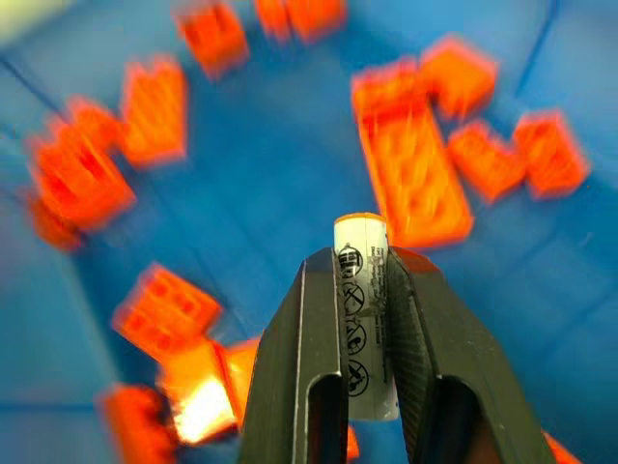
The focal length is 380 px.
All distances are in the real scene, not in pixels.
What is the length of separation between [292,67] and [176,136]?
7.7 cm

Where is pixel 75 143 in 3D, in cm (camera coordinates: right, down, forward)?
(-12.2, -4.7, 20.2)

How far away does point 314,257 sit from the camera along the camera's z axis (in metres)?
0.09

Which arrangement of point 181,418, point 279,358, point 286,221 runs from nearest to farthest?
1. point 279,358
2. point 181,418
3. point 286,221

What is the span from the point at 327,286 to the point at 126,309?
0.402 feet

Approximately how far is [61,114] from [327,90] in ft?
0.54

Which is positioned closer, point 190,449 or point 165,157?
point 190,449

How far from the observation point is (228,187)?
0.19 m

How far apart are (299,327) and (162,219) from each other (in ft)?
0.46

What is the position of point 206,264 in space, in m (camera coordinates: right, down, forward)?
(-0.044, 0.015, 0.172)

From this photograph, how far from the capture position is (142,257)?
0.18 metres

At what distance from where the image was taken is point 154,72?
0.23m

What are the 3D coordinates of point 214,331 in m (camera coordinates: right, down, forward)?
(-0.036, 0.040, 0.155)

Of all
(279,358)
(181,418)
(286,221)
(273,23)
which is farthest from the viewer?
(273,23)

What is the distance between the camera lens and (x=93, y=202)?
7.38 inches

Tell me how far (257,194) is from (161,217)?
0.164 ft

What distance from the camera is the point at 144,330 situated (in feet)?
0.49

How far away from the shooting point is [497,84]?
0.18 metres

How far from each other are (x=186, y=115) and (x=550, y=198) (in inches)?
7.29

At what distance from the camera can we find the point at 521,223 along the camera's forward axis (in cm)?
15.0

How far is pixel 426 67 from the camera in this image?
181 mm

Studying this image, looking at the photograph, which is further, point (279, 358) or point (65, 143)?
point (65, 143)
